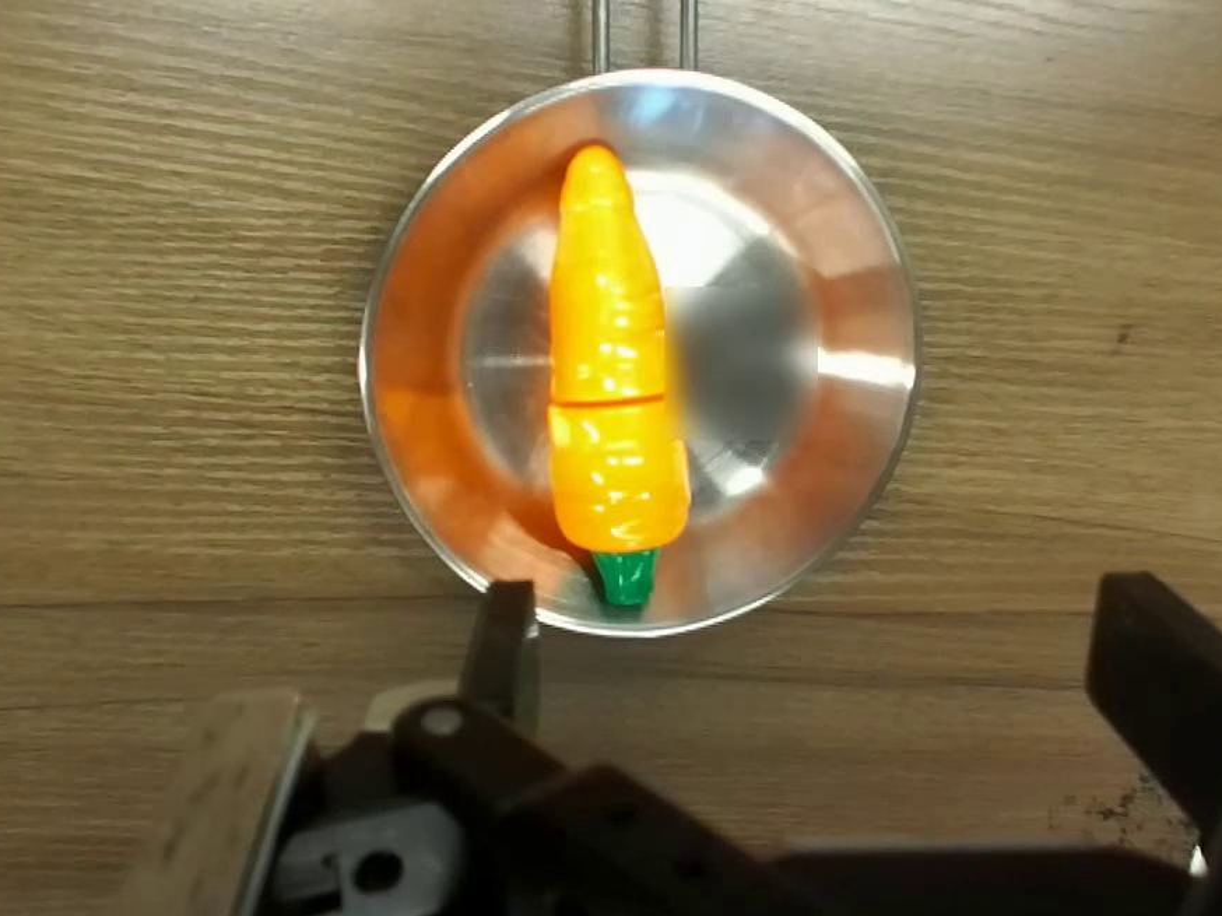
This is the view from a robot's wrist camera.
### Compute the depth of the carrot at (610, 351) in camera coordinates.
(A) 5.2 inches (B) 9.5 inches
(B)

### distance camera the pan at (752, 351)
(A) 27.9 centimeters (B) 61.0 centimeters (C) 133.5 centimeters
(A)

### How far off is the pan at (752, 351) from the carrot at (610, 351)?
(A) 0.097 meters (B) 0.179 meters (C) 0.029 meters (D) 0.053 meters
(D)

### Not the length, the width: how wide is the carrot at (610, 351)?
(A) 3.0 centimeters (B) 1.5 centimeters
(A)

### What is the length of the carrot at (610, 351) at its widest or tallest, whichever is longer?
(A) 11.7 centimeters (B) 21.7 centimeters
(A)

